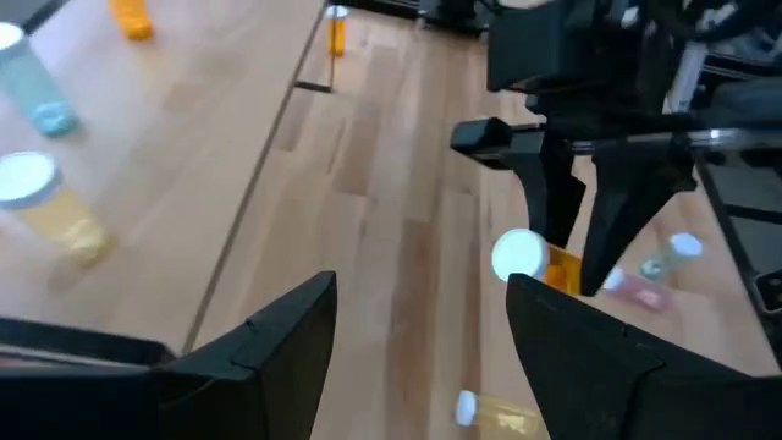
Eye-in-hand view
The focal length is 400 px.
The yellow bottle located at x=484, y=411 — how far ahead of the fingertips along the approach axis?
Answer:
about 167 millimeters
Sideways adjustment for the yellow bottle located at x=484, y=411?
Answer:
68 millimeters to the right
Looking at the wrist camera feed, what's the up/down separation between the yellow bottle located at x=484, y=411 and the gripper's pointing line?
Answer:
212 millimeters down
